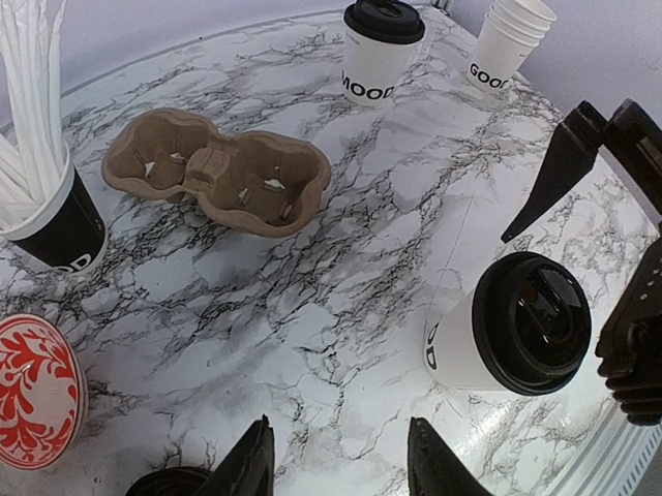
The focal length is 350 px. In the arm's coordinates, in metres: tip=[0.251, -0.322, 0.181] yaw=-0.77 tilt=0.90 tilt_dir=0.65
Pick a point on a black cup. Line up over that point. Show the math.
Black cup: pixel (57, 222)
Going straight down, the gripper lands at: (301, 422)
Error right in the image ≈ -0.188 m
Error up in the image ≈ 0.115 m
Image right, in the arm's axes = (cos(yaw), sin(yaw)) = (cos(-0.77), sin(-0.77)) = (0.718, -0.696)
Image up, in the arm's axes = (-sin(yaw), cos(yaw)) = (0.696, 0.718)
Move = error right × image right + error up × image up = -0.188 × (0.718, -0.696) + 0.115 × (0.696, 0.718) = (-0.055, 0.213) m
Target = tip + move = (0.251, -0.322) + (-0.055, 0.213) = (0.196, -0.109) m
Distance to move = √((-0.055)² + 0.213²) = 0.220 m
Lined up already (within 0.02 m)? 0.220 ≥ 0.02, so no
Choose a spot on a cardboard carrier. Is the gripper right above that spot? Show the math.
Cardboard carrier: pixel (217, 181)
Going straight down, the gripper lands at: (301, 422)
Error right in the image ≈ -0.080 m
Error up in the image ≈ 0.187 m
Image right, in the arm's axes = (cos(yaw), sin(yaw)) = (cos(-0.77), sin(-0.77)) = (0.718, -0.696)
Image up, in the arm's axes = (-sin(yaw), cos(yaw)) = (0.696, 0.718)
Move = error right × image right + error up × image up = -0.080 × (0.718, -0.696) + 0.187 × (0.696, 0.718) = (0.073, 0.190) m
Target = tip + move = (0.251, -0.322) + (0.073, 0.190) = (0.324, -0.132) m
Distance to move = √(0.073² + 0.190²) = 0.204 m
Lined up (within 0.02 m)? 0.204 ≥ 0.02, so no
